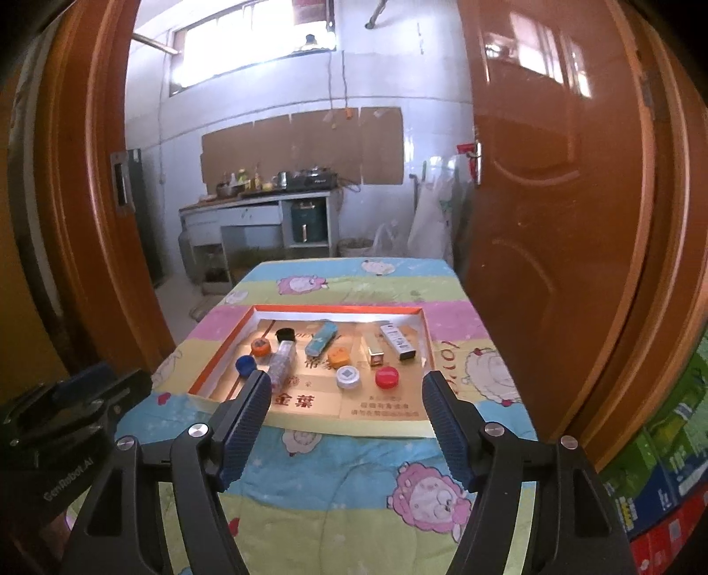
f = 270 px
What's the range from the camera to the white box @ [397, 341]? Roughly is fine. Roughly 39 cm
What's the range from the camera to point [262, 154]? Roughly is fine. Roughly 199 cm
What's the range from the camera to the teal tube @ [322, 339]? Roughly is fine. Roughly 40 cm
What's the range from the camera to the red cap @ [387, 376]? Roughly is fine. Roughly 33 cm
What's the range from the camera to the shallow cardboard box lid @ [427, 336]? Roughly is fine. Roughly 38 cm
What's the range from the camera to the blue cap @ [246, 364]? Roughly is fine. Roughly 35 cm
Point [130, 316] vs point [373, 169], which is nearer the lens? Point [130, 316]
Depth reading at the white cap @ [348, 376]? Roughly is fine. Roughly 33 cm
